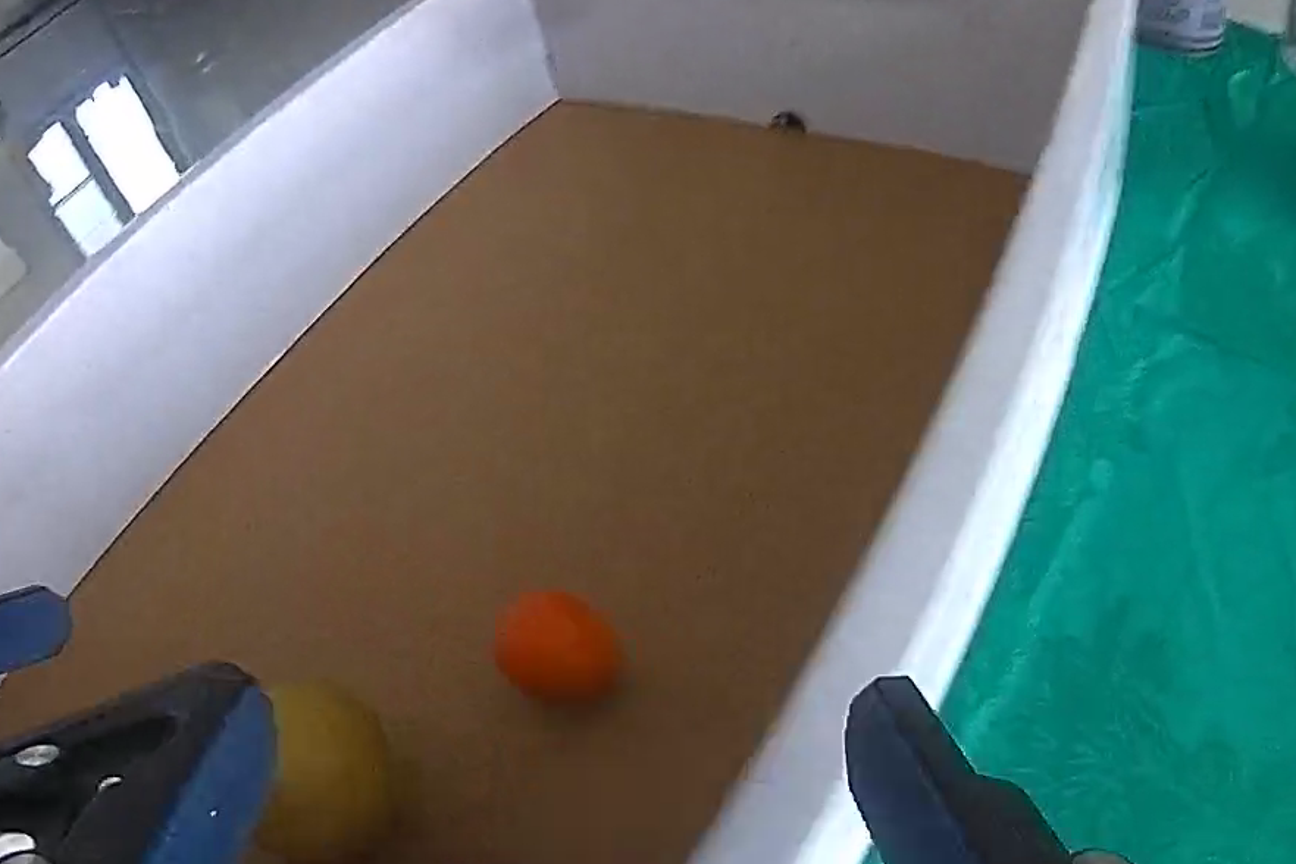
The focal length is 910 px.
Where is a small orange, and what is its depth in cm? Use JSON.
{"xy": [554, 644], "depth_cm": 23.6}
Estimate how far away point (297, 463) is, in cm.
33.3
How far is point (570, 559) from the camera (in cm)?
27.1
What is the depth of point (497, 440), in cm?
31.2
